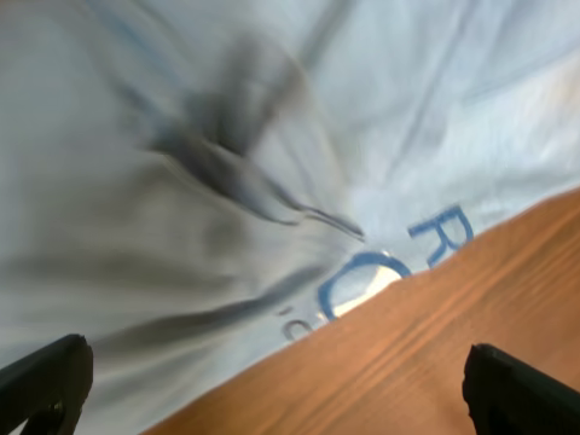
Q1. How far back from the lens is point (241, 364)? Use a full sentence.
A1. From the viewpoint of this photo, point (241, 364) is 245 mm away.

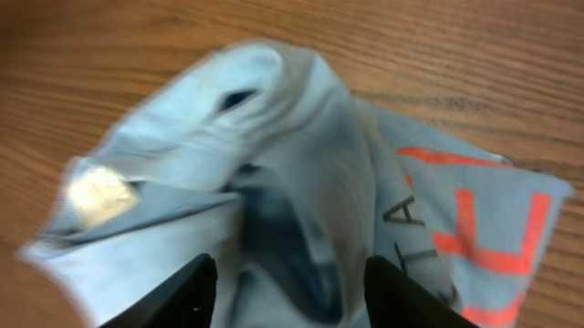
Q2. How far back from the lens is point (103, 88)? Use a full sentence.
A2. From the viewpoint of this photo, point (103, 88) is 201 mm away.

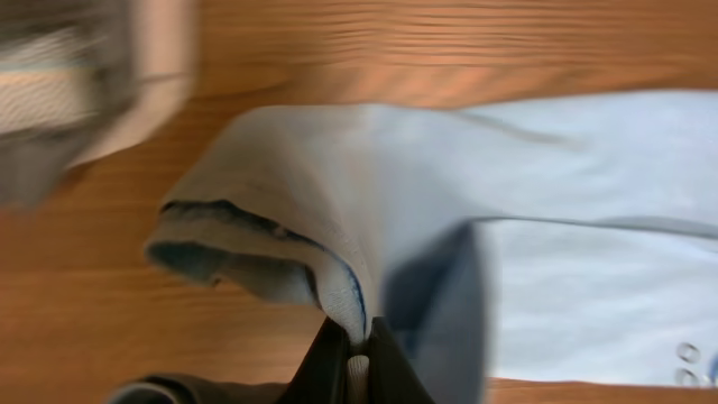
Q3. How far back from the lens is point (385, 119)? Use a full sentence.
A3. From the viewpoint of this photo, point (385, 119) is 227 mm away.

